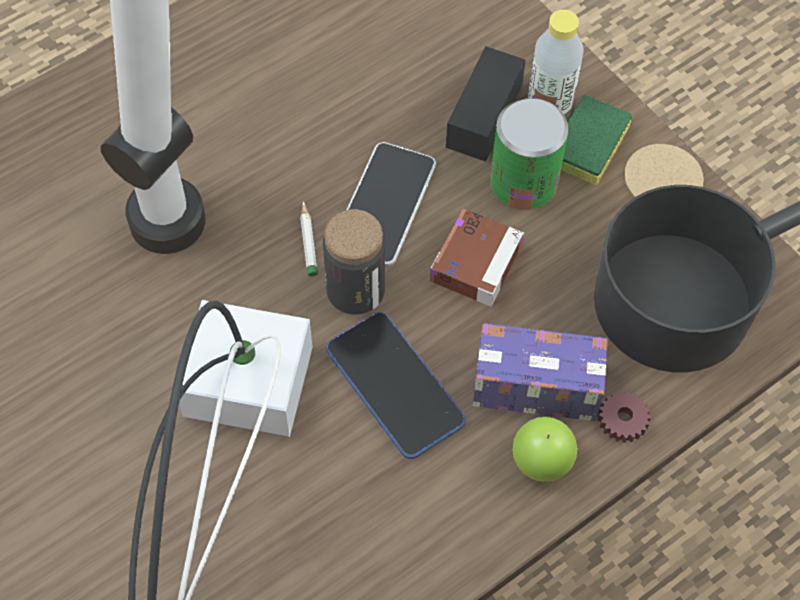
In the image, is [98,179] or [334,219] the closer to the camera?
[334,219]

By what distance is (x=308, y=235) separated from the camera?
1496 millimetres

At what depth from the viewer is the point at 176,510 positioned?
1.358m

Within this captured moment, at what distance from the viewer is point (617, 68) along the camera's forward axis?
2470 mm

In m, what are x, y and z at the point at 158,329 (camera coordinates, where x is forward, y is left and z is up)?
(1.452, 0.250, -0.031)

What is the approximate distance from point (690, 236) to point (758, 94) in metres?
1.036

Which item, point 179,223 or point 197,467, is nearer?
point 197,467

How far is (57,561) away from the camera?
4.373ft

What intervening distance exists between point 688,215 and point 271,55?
0.515 meters

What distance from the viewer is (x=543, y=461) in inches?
52.44

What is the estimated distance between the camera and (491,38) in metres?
1.639

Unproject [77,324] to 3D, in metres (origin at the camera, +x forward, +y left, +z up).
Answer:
(1.454, 0.335, -0.025)

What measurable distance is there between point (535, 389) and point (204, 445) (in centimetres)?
33.2

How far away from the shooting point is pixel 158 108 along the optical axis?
1286 mm

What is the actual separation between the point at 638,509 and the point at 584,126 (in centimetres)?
74.5

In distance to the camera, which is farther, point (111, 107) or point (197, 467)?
point (111, 107)

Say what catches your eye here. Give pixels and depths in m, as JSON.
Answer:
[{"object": "pot", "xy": [685, 275], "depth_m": 1.484}, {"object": "pencil", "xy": [308, 242], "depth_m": 1.492}]

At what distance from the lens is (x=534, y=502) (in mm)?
1365
